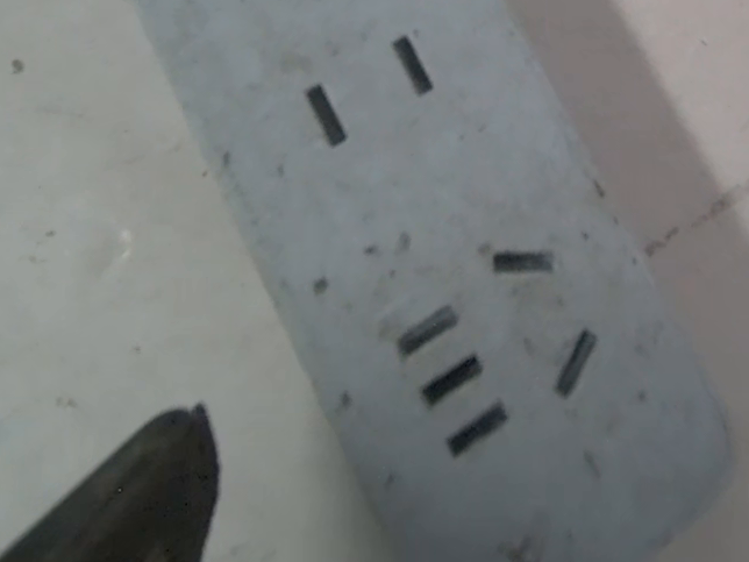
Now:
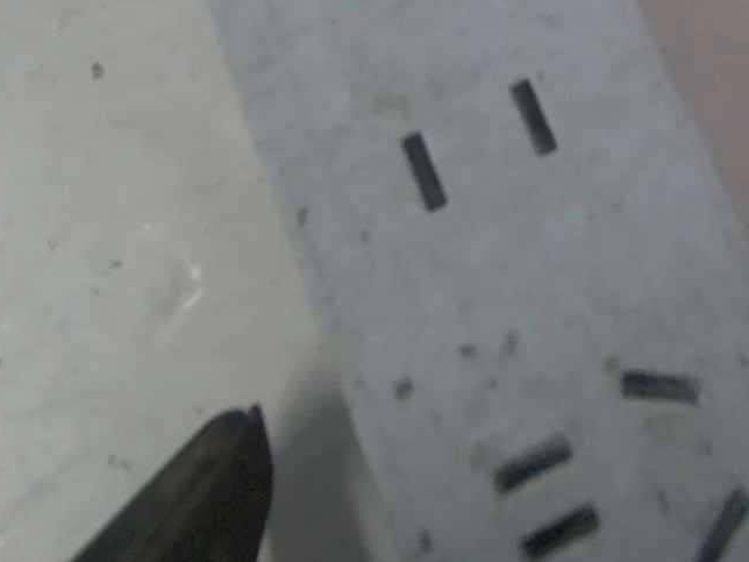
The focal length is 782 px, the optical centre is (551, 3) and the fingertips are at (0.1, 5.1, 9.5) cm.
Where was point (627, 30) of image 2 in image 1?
out of view
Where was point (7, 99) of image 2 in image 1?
out of view
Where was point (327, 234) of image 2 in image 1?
[248, 171]
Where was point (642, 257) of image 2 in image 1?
[504, 165]
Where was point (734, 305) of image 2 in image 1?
[575, 194]
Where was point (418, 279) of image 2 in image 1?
[326, 199]
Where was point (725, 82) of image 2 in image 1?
[572, 34]
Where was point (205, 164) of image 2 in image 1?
[126, 140]
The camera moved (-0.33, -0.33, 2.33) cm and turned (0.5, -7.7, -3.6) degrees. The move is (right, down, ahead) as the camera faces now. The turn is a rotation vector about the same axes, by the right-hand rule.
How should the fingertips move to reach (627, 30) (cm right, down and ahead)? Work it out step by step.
Same point in image 1: out of view, so can't triangulate
Estimated depth ≈ 8.2 cm
Right of the camera = (x - centre x) × depth / focal length = (627 - 551) × 8.2 / 782 = 0.8 cm
Down from the camera = (y - centre y) × depth / focal length = (30 - 3) × 8.2 / 782 = 0.3 cm
Offset = (right, down, depth) - fingertips = (0.8, 0.3, 8.2) - (0.1, 5.1, 9.5) = (0.7, -4.8, -1.3) cm
Would closing now pinch that exact spot? no
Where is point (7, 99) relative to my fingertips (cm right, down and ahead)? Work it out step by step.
Same point in image 1: out of view, so can't triangulate
Estimated depth ≈ 11.0 cm
Right of the camera = (x - centre x) × depth / focal length = (7 - 551) × 11.0 / 782 = -7.7 cm
Down from the camera = (y - centre y) × depth / focal length = (99 - 3) × 11.0 / 782 = 1.4 cm
Offset = (right, down, depth) - fingertips = (-7.7, 1.4, 11.0) - (0.1, 5.1, 9.5) = (-7.8, -3.7, 1.5) cm
Would closing now pinch that exact spot? no
